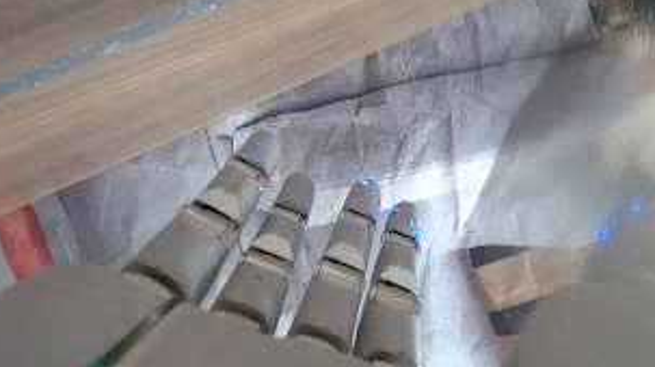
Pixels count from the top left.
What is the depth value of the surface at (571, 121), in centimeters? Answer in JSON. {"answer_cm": 51.5}
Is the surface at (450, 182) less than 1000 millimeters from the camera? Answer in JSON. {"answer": true}
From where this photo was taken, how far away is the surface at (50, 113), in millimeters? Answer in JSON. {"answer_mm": 302}
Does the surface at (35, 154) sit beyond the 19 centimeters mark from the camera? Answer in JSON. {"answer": true}
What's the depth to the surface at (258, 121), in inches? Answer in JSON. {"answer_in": 20.4}
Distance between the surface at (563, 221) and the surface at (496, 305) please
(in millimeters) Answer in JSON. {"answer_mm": 114}
